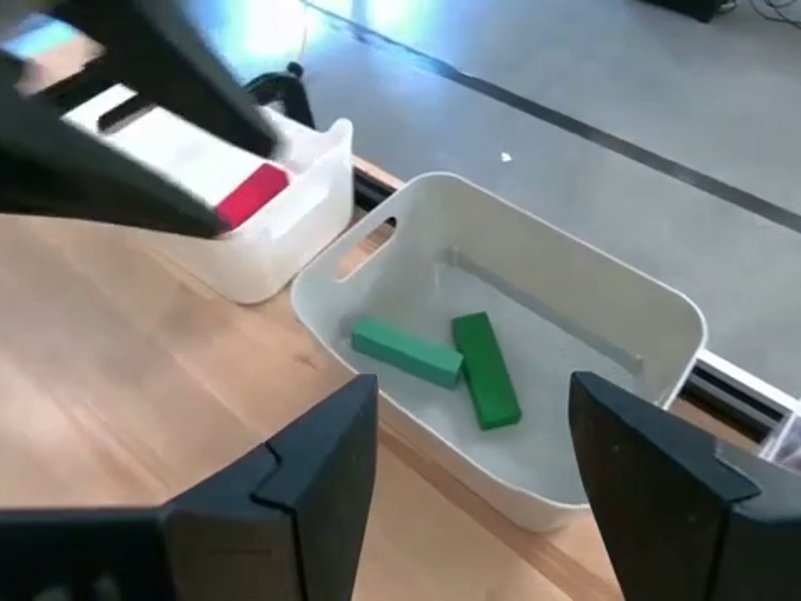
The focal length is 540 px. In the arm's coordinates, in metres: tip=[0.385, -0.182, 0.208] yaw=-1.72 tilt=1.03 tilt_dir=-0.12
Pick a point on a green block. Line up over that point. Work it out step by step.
Green block: at (416, 356)
Spot straight below the gripper: (471, 596)
Offset right in the picture: about -0.029 m
Offset up in the picture: about 0.127 m
Picture right, in the arm's axes = (cos(yaw), sin(yaw)) = (cos(-1.72), sin(-1.72)) = (-0.149, -0.989)
Picture up, in the arm's axes = (-sin(yaw), cos(yaw)) = (0.989, -0.149)
Move = offset right * picture right + offset up * picture up = -0.029 * (-0.149, -0.989) + 0.127 * (0.989, -0.149) = (0.130, 0.010) m
Goal = tip + move = (0.385, -0.182) + (0.130, 0.010) = (0.515, -0.172) m
Distance to move = sqrt(0.130^2 + 0.010^2) = 0.130 m
Lined up before the move (within 0.02 m)? 0.130 >= 0.02, so no
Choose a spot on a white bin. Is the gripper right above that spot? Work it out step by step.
White bin: at (583, 316)
Spot straight below the gripper: (471, 596)
Offset right in the picture: about 0.078 m
Offset up in the picture: about 0.157 m
Picture right, in the arm's axes = (cos(yaw), sin(yaw)) = (cos(-1.72), sin(-1.72)) = (-0.149, -0.989)
Picture up, in the arm's axes = (-sin(yaw), cos(yaw)) = (0.989, -0.149)
Move = offset right * picture right + offset up * picture up = 0.078 * (-0.149, -0.989) + 0.157 * (0.989, -0.149) = (0.144, -0.101) m
Goal = tip + move = (0.385, -0.182) + (0.144, -0.101) = (0.529, -0.283) m
Distance to move = sqrt(0.144^2 + (-0.101)^2) = 0.176 m
Lined up (within 0.02 m)? 0.176 >= 0.02, so no
